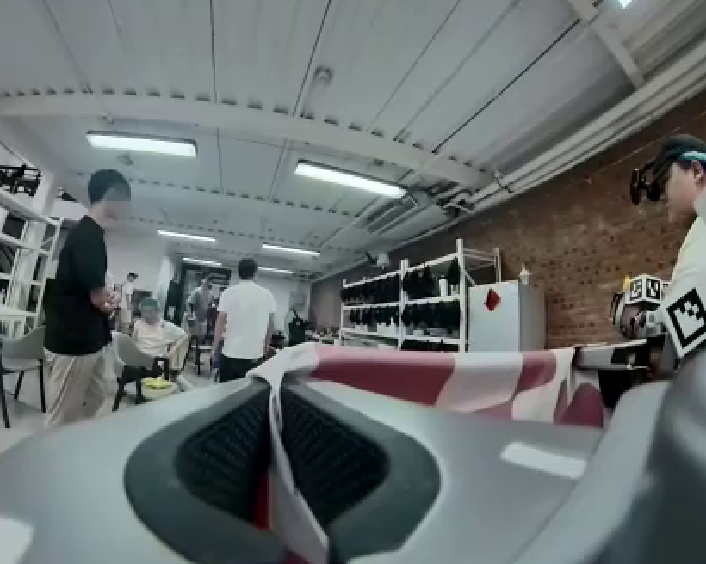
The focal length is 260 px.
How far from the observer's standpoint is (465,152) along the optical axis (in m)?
2.69

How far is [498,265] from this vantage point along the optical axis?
9.709ft

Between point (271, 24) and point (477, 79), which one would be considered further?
point (477, 79)

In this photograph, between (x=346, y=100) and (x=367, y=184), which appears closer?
(x=346, y=100)

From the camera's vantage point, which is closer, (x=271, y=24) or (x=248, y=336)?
(x=271, y=24)

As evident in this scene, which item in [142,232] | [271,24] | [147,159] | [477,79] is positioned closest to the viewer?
[271,24]

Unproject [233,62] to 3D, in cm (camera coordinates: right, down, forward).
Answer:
(-79.8, -167.4, 139.9)

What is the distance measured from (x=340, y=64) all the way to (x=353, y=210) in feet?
9.11

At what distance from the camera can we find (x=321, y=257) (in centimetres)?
539.4

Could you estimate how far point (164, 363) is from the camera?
1765 millimetres

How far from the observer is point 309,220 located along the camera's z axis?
454.9cm

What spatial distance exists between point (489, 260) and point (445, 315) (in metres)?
0.84

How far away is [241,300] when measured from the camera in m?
1.96

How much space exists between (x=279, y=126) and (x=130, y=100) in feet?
4.81

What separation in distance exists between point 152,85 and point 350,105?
1.80m

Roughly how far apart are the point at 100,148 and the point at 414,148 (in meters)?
3.89

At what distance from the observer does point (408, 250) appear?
467.2cm

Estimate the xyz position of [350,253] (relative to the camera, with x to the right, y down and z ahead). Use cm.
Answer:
(-4.3, -58.7, 544.8)

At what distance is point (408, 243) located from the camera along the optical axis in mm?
4673

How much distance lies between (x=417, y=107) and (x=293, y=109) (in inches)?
43.92

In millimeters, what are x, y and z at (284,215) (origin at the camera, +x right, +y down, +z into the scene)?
(-1151, -1157, 4290)

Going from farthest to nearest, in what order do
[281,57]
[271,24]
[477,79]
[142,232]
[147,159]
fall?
[142,232], [147,159], [477,79], [281,57], [271,24]

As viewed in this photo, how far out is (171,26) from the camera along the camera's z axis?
95.0 cm
